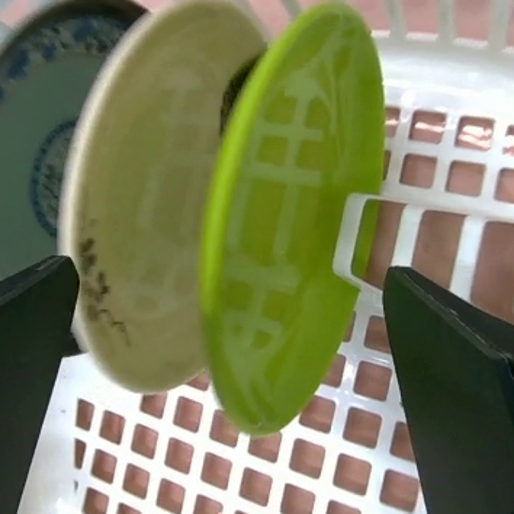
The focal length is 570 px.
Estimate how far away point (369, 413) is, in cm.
26.4
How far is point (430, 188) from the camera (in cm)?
27.1
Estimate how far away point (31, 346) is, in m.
0.123
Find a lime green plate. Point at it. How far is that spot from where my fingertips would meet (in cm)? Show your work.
Where the fingertips would meet: pixel (226, 273), depth ~ 14.9 cm
Lime green plate: pixel (302, 138), depth ~ 19.1 cm
Forward = object depth - fingertip depth = 19.1 - 14.9 = 4.2 cm
Right of the fingertips ~ 2.4 cm
Down from the fingertips ~ -4.0 cm
Total distance = sqrt(forward**2 + right**2 + down**2) = sqrt(4.2**2 + 2.4**2 + (-4.0)**2) = 6.3 cm
